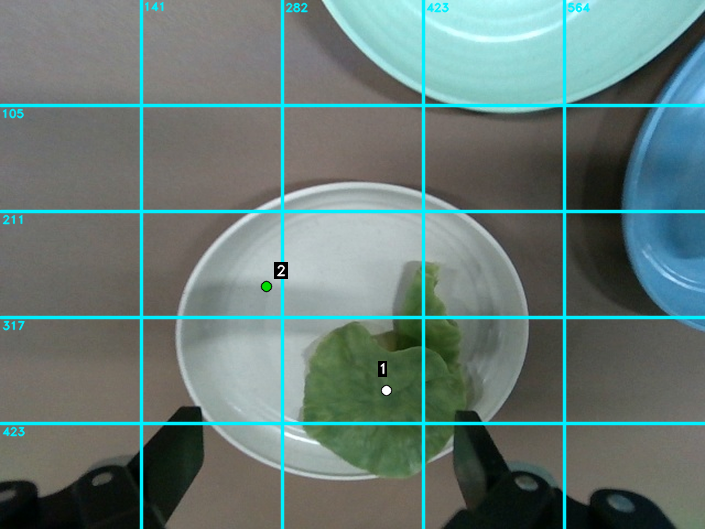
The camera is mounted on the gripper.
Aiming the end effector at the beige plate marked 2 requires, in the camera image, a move up.
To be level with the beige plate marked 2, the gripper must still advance 8.4 centimetres.
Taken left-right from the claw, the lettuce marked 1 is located 2.9 centimetres to the right.
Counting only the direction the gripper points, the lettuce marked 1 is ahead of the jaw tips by 9.7 centimetres.
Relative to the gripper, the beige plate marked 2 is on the left.
